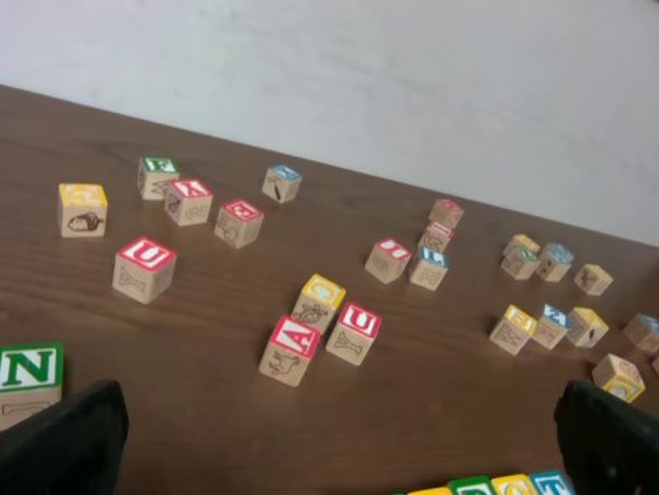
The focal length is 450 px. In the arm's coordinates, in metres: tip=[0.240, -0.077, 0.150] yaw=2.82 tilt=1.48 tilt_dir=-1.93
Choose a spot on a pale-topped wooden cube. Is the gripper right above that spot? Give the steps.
Pale-topped wooden cube: at (83, 205)
Spot straight below the gripper: below the picture
Gap right in the picture ≈ -0.154 m
Gap up in the picture ≈ 0.237 m
Picture right, in the arm's axes = (cos(yaw), sin(yaw)) = (cos(2.82), sin(2.82)) = (-0.949, 0.316)
Picture up, in the arm's axes = (-sin(yaw), cos(yaw)) = (-0.316, -0.949)
Move = gap right · picture right + gap up · picture up = -0.154 · (-0.949, 0.316) + 0.237 · (-0.316, -0.949) = (0.071, -0.274) m
New position = tip + move = (0.240, -0.077) + (0.071, -0.274) = (0.311, -0.351) m
Length of the move = √(0.071² + (-0.274)²) = 0.283 m
Lined up (within 0.02 m)? 0.283 ≥ 0.02, so no
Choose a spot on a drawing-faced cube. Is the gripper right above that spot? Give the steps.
Drawing-faced cube: at (387, 259)
Spot straight below the gripper: below the picture
Gap right in the picture ≈ 0.103 m
Gap up in the picture ≈ 0.303 m
Picture right, in the arm's axes = (cos(yaw), sin(yaw)) = (cos(2.82), sin(2.82)) = (-0.949, 0.316)
Picture up, in the arm's axes = (-sin(yaw), cos(yaw)) = (-0.316, -0.949)
Move = gap right · picture right + gap up · picture up = 0.103 · (-0.949, 0.316) + 0.303 · (-0.316, -0.949) = (-0.193, -0.255) m
New position = tip + move = (0.240, -0.077) + (-0.193, -0.255) = (0.047, -0.332) m
Length of the move = √((-0.193)² + (-0.255)²) = 0.320 m
Lined up (within 0.02 m)? 0.320 ≥ 0.02, so no
